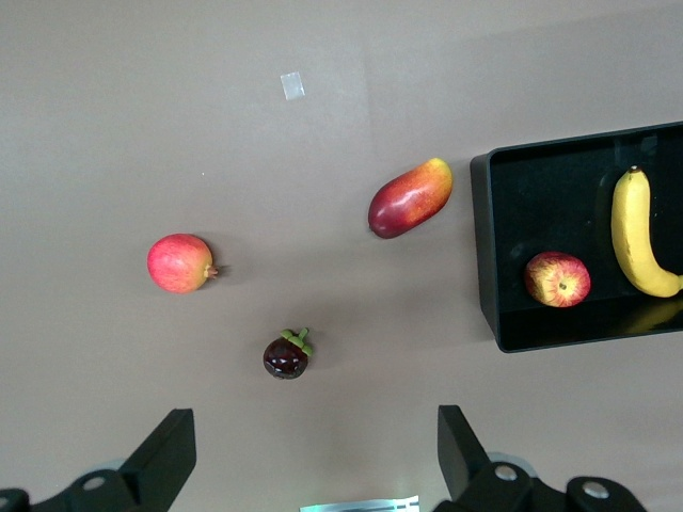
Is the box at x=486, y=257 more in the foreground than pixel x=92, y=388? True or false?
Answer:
true
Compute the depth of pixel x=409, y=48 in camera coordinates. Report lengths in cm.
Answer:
around 50.1 cm
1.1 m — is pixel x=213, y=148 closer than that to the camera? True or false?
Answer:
true
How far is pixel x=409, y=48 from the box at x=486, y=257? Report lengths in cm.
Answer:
around 27.2 cm
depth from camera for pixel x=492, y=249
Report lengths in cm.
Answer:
around 46.9 cm
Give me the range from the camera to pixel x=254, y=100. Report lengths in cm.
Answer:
around 51.9 cm
